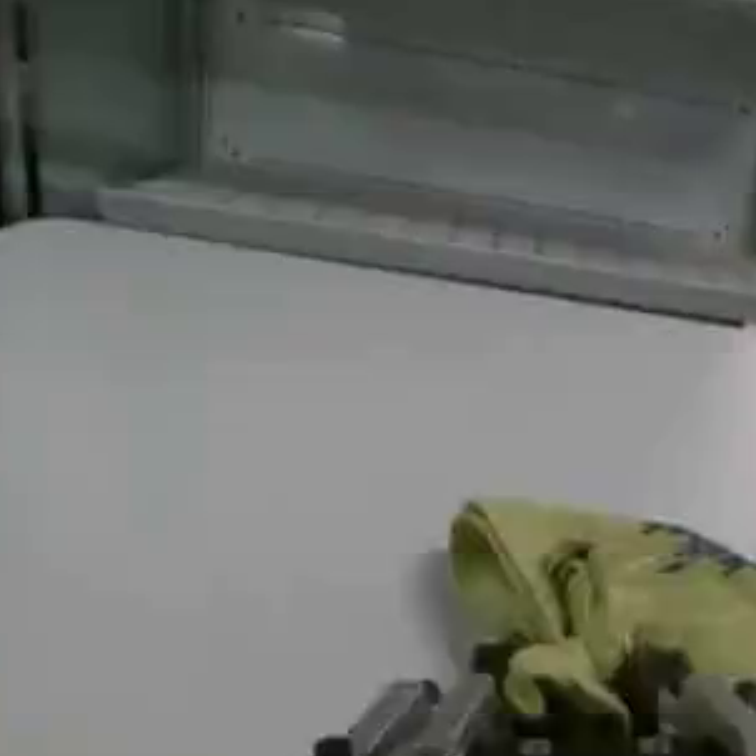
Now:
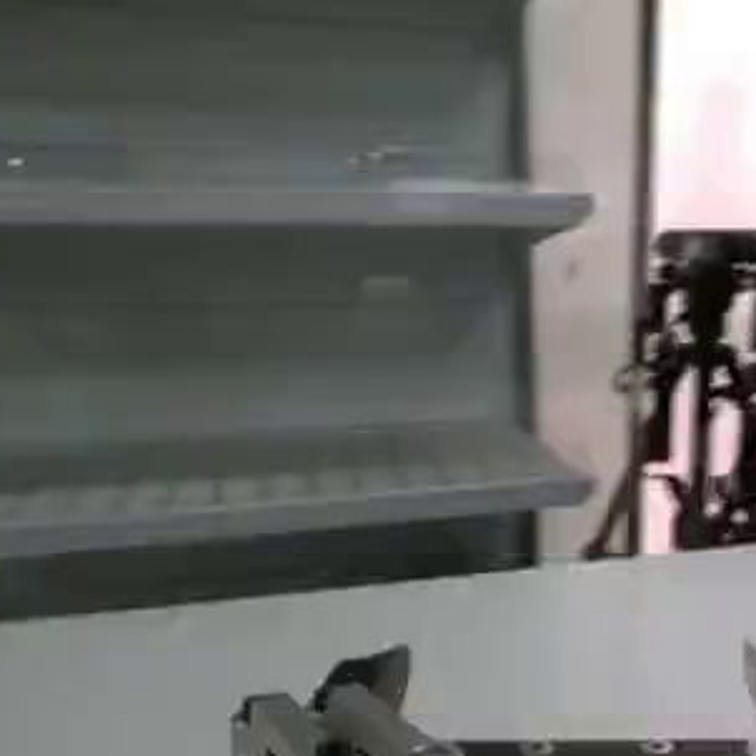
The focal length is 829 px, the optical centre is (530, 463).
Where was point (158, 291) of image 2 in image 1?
[430, 33]
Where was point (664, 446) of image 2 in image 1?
out of view
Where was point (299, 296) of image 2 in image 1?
[561, 66]
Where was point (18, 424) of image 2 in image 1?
[281, 140]
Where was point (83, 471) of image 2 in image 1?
[333, 194]
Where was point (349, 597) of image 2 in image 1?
[596, 311]
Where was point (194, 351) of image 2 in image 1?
[449, 102]
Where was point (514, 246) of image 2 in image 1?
out of view
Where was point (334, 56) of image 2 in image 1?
out of view
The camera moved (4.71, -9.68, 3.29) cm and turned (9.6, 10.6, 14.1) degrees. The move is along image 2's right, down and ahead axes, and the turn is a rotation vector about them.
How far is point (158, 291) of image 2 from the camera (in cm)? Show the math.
Match in image 1: (430, 33)
Lens distortion: small
With the camera's turn undone = (430, 33) rotated by (-9.6, -10.6, -14.1) degrees = (197, 233)
Shift in y = 233 - 291 = -58 px
Pixels from centre = 233 - 463 = -230 px
Depth = (focal length * move down - pixels from centre * move ahead) / shift = (829 * (-9.68) - (-230) * 3.29) / (-58) = (-8024.72 - (-756.7)) / (-58) = -7268.02 / (-58) = 125.3 cm
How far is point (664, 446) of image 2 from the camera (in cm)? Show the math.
Match in image 1: out of view, so can't triangulate
Depth: about 140.3 cm
